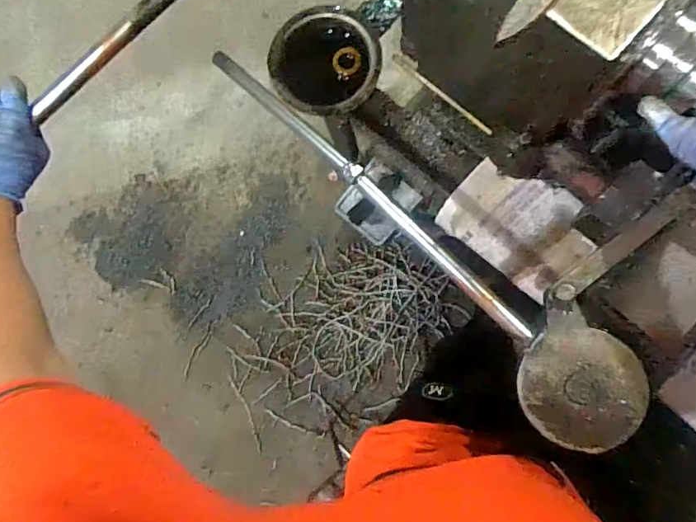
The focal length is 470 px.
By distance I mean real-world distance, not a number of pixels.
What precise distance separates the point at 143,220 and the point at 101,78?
1.511 feet

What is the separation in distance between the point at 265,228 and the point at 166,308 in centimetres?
37.6

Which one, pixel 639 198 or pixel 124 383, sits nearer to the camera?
pixel 639 198

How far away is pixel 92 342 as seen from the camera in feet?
4.64

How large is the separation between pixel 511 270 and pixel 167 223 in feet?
3.66

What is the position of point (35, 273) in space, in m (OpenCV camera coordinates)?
(-0.926, 0.037, 1.395)

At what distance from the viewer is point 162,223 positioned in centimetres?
142.3

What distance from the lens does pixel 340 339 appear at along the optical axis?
1.29 meters

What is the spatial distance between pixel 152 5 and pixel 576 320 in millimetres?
458

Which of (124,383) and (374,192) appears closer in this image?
(374,192)

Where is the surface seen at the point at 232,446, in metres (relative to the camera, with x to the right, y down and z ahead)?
(-0.320, 0.513, 1.305)

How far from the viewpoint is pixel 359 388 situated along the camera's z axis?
128.2 centimetres

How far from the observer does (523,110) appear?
0.51 meters

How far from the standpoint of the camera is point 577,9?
0.963ft

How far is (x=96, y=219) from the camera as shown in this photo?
143.2cm

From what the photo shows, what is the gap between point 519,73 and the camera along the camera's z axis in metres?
0.50

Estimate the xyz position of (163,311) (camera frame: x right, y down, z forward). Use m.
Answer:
(-0.540, 0.147, 1.381)

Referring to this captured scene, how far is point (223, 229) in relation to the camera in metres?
1.38

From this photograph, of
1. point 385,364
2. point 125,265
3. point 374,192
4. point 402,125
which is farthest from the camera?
point 125,265

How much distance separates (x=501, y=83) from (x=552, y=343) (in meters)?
0.28

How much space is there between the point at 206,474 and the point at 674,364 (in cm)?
122.3

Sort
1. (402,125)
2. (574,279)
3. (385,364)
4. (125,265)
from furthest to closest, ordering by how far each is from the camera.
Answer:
(125,265)
(385,364)
(402,125)
(574,279)

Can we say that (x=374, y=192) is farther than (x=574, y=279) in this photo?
Yes
